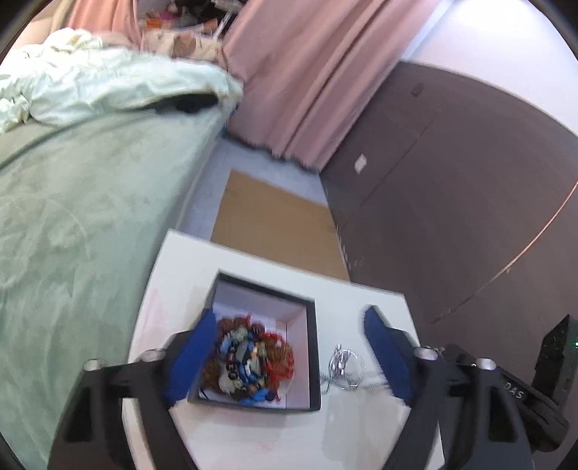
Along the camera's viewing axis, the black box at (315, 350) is 0.20 metres out.
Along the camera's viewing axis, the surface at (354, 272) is 1.11 metres out.
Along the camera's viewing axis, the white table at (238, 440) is 0.14 metres out.
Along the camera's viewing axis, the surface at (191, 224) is 0.88 metres out.
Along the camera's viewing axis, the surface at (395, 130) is 1.10 metres out.
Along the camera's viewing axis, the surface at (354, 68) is 1.17 metres out.
